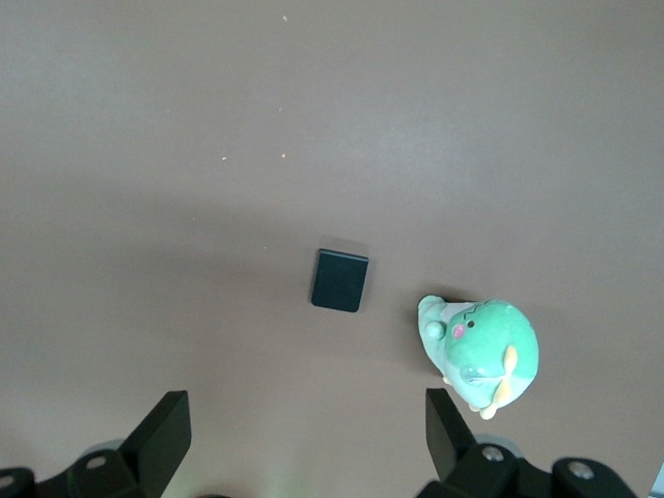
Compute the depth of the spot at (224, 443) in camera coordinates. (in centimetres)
64.0 cm

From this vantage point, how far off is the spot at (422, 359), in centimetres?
61.0 cm

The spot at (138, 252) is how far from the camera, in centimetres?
58.6 cm

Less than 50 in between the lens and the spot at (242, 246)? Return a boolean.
true

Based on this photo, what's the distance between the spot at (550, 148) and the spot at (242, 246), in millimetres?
455 mm

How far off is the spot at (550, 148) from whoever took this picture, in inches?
21.8 in

